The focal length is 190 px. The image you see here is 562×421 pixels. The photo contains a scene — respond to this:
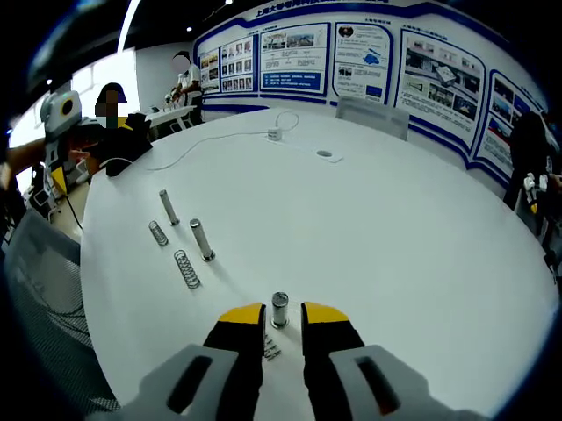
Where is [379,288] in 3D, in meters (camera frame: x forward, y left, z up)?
(0.181, -0.109, -0.081)

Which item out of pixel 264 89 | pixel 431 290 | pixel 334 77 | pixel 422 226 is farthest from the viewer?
pixel 264 89

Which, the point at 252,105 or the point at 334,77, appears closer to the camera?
the point at 334,77

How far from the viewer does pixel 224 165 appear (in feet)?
1.318

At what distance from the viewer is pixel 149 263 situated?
0.194m

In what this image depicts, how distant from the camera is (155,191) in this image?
0.323 m

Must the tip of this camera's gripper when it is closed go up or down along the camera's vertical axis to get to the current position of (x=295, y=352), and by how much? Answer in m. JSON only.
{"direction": "down", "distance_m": 0.058}

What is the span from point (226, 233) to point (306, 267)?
0.116 m

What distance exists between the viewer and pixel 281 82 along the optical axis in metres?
2.168

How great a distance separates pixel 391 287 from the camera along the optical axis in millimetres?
180

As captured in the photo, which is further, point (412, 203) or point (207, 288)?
point (412, 203)

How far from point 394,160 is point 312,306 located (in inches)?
21.68

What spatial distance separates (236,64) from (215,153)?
330.7 cm

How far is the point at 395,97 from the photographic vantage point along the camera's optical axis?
54.36 inches

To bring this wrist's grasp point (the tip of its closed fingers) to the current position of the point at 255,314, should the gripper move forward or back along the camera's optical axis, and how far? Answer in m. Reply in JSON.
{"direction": "back", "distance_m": 0.034}

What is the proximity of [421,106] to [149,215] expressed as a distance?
2.205m

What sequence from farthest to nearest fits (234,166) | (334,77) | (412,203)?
(334,77)
(234,166)
(412,203)

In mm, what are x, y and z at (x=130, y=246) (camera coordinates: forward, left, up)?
(212, 238, -45)

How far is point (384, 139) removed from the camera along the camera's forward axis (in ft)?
2.227

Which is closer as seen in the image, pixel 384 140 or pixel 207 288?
pixel 207 288

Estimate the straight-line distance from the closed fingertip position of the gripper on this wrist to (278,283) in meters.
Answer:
0.064

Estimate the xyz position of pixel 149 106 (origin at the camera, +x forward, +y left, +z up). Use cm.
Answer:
(289.2, 314.5, 259.5)

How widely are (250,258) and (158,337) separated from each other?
0.144 metres

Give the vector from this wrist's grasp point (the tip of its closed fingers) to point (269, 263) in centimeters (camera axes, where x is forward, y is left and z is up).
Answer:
(8.3, 2.1, 0.9)

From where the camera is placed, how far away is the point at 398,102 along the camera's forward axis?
54.75 inches

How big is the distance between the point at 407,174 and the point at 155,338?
0.600 m

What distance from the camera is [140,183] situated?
35.4cm
